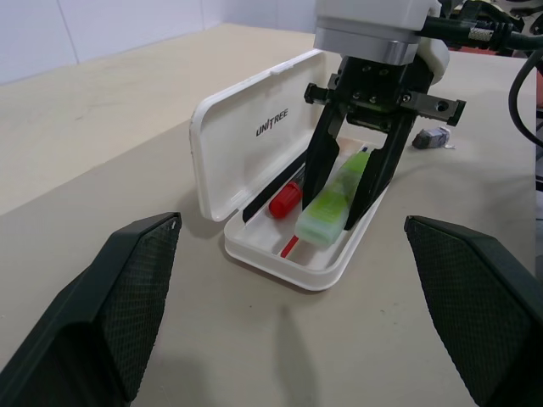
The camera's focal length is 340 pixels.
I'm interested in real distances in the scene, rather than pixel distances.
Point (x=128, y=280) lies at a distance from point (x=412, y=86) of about 19.1 cm.
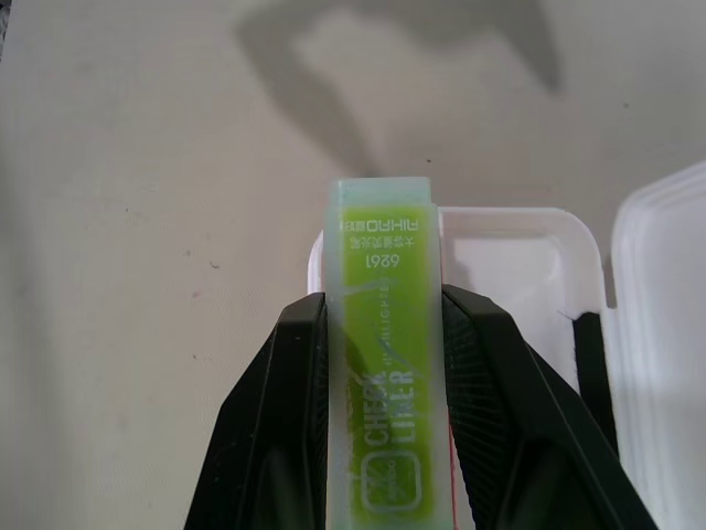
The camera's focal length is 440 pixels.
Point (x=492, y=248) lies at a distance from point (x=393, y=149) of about 5.1 cm.
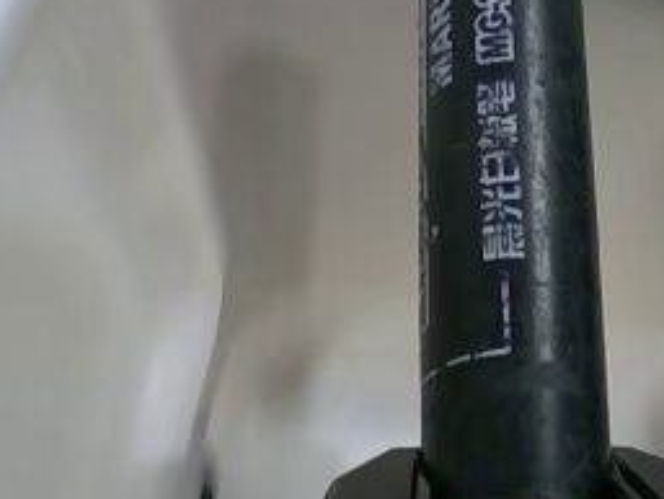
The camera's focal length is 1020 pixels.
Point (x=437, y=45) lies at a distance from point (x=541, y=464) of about 4.8 cm.
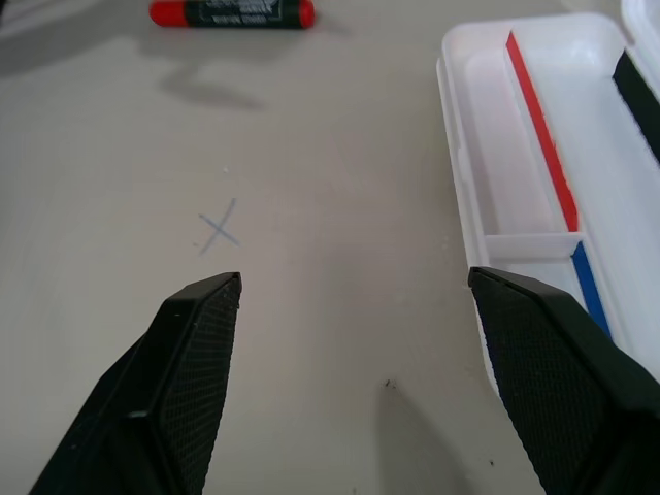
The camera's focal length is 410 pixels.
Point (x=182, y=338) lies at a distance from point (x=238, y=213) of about 14.2 cm.
